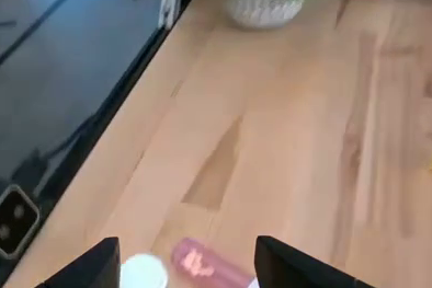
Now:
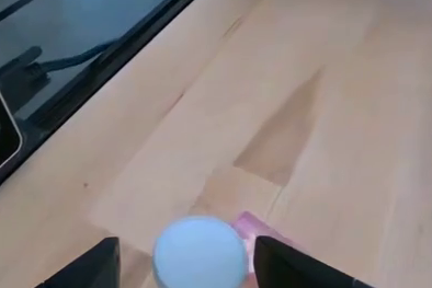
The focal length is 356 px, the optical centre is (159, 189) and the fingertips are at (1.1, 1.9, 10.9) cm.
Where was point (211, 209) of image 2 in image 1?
[167, 237]
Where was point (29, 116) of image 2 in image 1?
[40, 193]
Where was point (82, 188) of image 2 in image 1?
[83, 237]
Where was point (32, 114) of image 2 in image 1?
[42, 190]
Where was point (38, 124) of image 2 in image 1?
[47, 196]
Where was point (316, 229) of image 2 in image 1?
[238, 240]
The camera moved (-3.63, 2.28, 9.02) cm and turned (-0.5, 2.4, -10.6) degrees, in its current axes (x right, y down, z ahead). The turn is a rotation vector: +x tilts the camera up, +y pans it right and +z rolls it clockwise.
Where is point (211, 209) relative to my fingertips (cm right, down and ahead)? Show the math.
In image 1: (167, 237)
Lens distortion: small
Without the rotation = (167, 237) rotated by (0.5, -2.4, 10.6) degrees = (143, 233)
Parallax in x = 143 - 211 = -68 px
Pixels from centre = 143 - 159 = -16 px
Depth = (focal length * move right - pixels from centre * move ahead) / parallax = (356 * (-3.63) - (-16) * 9.02) / (-68) = (-1292.28 - (-144.32)) / (-68) = -1147.96 / (-68) = 16.9 cm
Right of the camera = (x - centre x) * depth / focal length = (211 - 159) * 16.9 / 356 = 2.5 cm
Down from the camera = (y - centre y) * depth / focal length = (209 - 189) * 16.9 / 356 = 0.9 cm
Offset = (right, down, depth) - fingertips = (2.5, 0.9, 16.9) - (1.1, 1.9, 10.9) = (1.4, -1.0, 6.0) cm
Between the fingers? no
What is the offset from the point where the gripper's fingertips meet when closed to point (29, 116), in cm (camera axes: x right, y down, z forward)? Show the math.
In image 1: (40, 193)
Lens distortion: small
Without the rotation = (40, 193) rotated by (0.5, -2.4, 10.6) degrees = (25, 166)
Parallax in y = 166 - 116 = 50 px
Pixels from centre = 166 - 189 = -23 px
Depth = (focal length * move down - pixels from centre * move ahead) / parallax = (356 * 2.28 - (-23) * 9.02) / 50 = (811.68 - (-207.46)) / 50 = 1019.14 / 50 = 20.4 cm
Right of the camera = (x - centre x) * depth / focal length = (29 - 159) * 20.4 / 356 = -7.4 cm
Down from the camera = (y - centre y) * depth / focal length = (116 - 189) * 20.4 / 356 = -4.2 cm
Offset = (right, down, depth) - fingertips = (-7.4, -4.2, 20.4) - (1.1, 1.9, 10.9) = (-8.5, -6.1, 9.5) cm
Between the fingers? no
